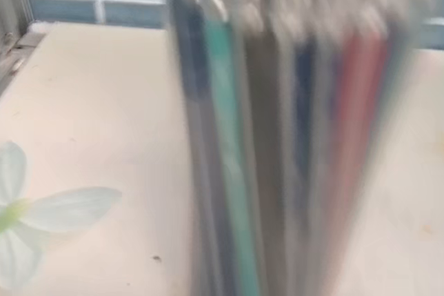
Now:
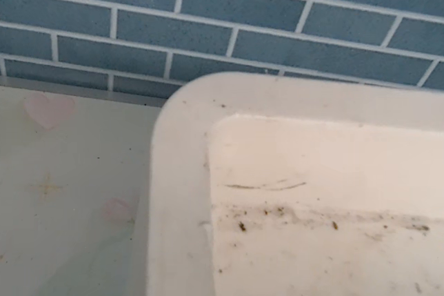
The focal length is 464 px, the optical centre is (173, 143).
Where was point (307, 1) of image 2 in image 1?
out of view
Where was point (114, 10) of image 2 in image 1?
out of view
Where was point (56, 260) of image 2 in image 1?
out of view
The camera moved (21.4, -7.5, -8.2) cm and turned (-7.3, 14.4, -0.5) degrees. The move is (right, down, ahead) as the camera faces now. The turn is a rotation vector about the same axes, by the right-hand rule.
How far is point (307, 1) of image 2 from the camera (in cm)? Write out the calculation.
In image 1: out of view, so can't triangulate
Depth by eye ≈ 43.3 cm
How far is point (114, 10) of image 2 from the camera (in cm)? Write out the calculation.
In image 1: out of view, so can't triangulate
Depth by eye ≈ 45.3 cm
